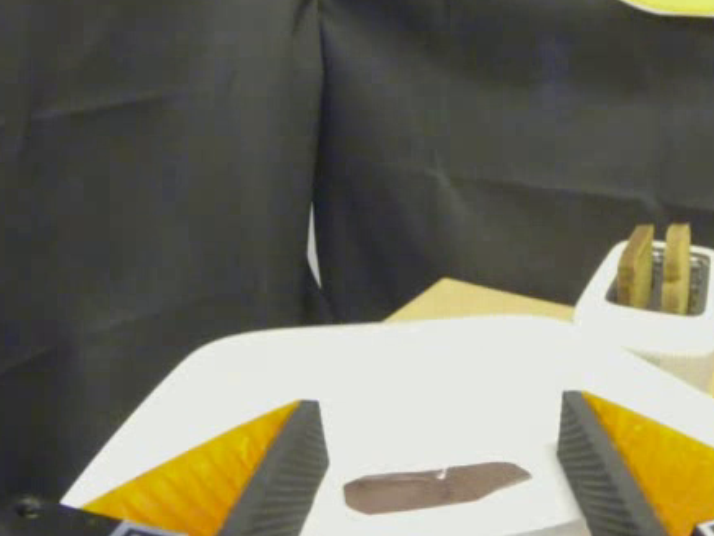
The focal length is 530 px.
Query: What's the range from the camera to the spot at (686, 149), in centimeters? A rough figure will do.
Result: around 54 cm
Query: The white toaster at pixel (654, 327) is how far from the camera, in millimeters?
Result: around 367 mm
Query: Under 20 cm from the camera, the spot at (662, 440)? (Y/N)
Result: Y
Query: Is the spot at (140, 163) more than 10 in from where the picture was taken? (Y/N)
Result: Y
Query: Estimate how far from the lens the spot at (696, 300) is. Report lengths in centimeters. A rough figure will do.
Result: around 41 cm
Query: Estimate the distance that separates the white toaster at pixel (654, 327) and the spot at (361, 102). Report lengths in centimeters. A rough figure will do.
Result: around 68 cm
